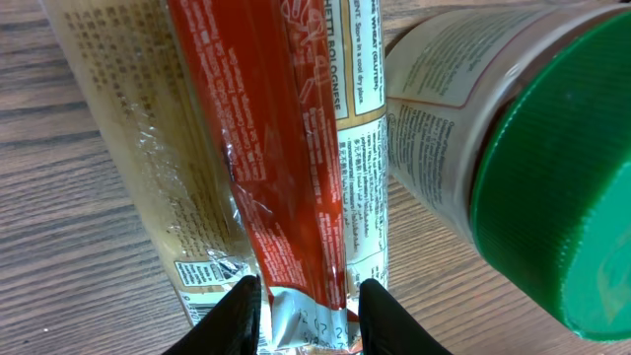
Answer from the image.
Horizontal and vertical move so the jaws point at the green lid in cm? Return JSON. Use signs: + is left and up.
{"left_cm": -4.1, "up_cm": 4.5}
Are my fingertips within 5 centimeters of the slim red stick packet at (252, 42)? Return JSON.
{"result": false}
Looking at this photo, what's the depth of the green lid in cm? Return JSON.
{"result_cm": 5.4}
